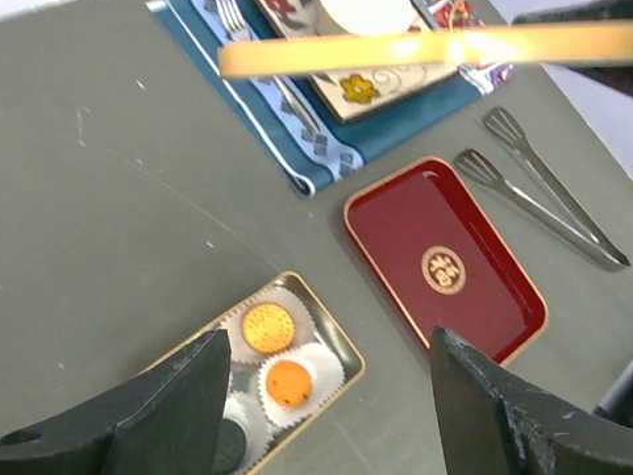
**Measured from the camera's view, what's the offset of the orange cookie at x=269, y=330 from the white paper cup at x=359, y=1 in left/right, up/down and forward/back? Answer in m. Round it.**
left 0.09, down 0.36, back 0.09

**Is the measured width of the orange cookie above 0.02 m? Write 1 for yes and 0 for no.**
1

